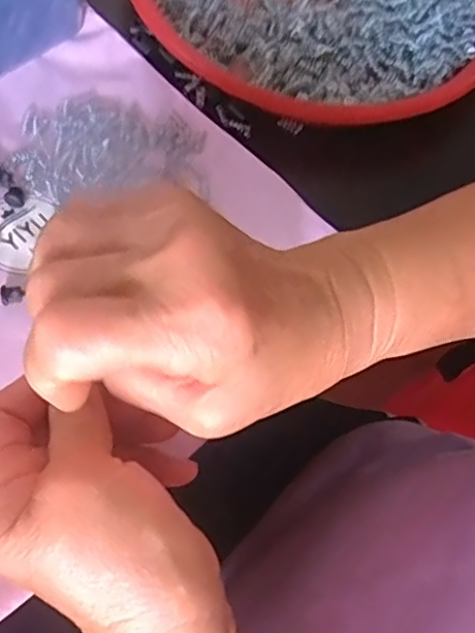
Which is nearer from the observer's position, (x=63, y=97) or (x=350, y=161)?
(x=63, y=97)

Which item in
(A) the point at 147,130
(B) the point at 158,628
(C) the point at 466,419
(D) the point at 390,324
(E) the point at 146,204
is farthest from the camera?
(C) the point at 466,419

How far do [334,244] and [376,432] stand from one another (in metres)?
0.28

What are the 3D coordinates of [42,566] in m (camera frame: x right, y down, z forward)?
(-0.062, 0.079, 0.193)

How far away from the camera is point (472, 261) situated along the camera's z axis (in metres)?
0.26

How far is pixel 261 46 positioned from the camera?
0.40 metres

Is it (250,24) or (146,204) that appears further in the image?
(250,24)

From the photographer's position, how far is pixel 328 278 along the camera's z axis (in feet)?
0.77

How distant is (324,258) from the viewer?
0.25m

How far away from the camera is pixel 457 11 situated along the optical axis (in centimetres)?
41.3

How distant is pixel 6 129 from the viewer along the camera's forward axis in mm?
360

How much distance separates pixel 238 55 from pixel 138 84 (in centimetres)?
6.4

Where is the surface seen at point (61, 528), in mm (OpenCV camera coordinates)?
(-55, 66, 191)

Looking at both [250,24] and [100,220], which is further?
[250,24]

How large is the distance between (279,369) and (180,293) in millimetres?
45

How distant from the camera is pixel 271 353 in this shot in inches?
7.90

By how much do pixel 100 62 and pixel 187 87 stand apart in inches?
2.04

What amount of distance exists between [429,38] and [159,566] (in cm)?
35.4

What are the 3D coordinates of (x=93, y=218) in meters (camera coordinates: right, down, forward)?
(-0.050, -0.033, 0.223)

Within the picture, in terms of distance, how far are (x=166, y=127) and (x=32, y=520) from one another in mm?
246

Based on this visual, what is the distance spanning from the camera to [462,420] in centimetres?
62.8

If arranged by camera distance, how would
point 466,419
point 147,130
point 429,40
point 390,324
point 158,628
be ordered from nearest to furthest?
point 158,628, point 390,324, point 147,130, point 429,40, point 466,419

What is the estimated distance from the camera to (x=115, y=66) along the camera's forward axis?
0.38m
